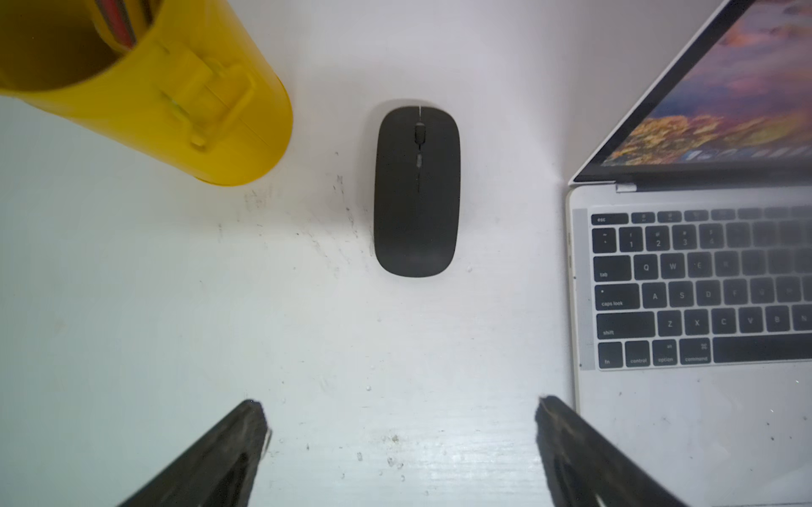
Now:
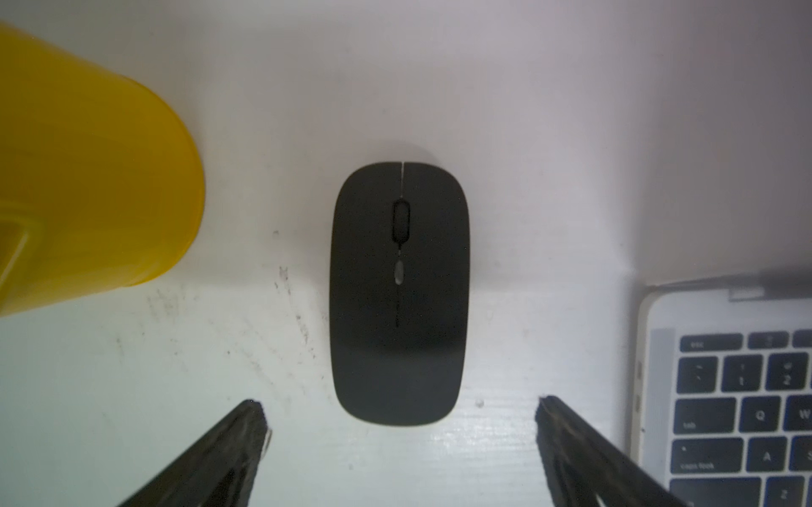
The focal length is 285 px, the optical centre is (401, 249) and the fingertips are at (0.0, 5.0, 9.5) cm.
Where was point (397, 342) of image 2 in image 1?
[418, 207]
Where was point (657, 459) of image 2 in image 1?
[586, 298]
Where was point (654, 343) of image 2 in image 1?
[575, 218]
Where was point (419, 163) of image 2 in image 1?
[429, 107]
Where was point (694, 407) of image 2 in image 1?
[605, 262]
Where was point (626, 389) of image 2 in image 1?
[564, 256]
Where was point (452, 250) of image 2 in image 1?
[450, 153]
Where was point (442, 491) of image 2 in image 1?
[443, 337]
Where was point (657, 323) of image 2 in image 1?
[575, 205]
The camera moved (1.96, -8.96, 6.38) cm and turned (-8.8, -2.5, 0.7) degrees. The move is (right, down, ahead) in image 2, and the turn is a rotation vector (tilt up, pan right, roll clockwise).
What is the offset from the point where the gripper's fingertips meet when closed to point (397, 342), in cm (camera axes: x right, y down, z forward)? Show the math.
Match in image 1: (418, 207)
Lens distortion: small
With the camera's turn undone = (418, 207) rotated by (8.8, 2.5, -0.7) degrees = (431, 160)
Shift in y = 160 - 342 = -182 px
Pixels from centre = 160 - 249 = -89 px
Depth = (focal length × move down - pixels from centre × move ahead) / shift = (285 × (-8.96) - (-89) × 6.38) / (-182) = (-2553.6 - (-567.82)) / (-182) = -1985.78 / (-182) = 10.9 cm
Right of the camera ≈ -0.2 cm
Down from the camera ≈ 3.3 cm
Offset = (right, down, depth) - fingertips = (-0.2, 3.3, 10.9) - (0.0, 5.0, 9.5) = (-0.2, -1.7, 1.4) cm
Would the fingertips close on that exact spot? no
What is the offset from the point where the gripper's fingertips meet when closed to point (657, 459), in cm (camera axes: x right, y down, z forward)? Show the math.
Match in image 1: (586, 298)
Lens distortion: small
With the camera's turn undone = (586, 298) rotated by (8.8, 2.5, -0.7) degrees = (602, 252)
Shift in y = 252 - 459 = -207 px
Pixels from centre = 252 - 249 = 3 px
Depth = (focal length × move down - pixels from centre × move ahead) / shift = (285 × (-8.96) - 3 × 6.38) / (-207) = (-2553.6 - 19.14) / (-207) = -2572.74 / (-207) = 12.4 cm
Right of the camera ≈ 11.2 cm
Down from the camera ≈ 8.6 cm
Offset = (right, down, depth) - fingertips = (11.2, 8.6, 12.4) - (0.0, 5.0, 9.5) = (11.2, 3.6, 2.9) cm
Would the fingertips close on that exact spot? no
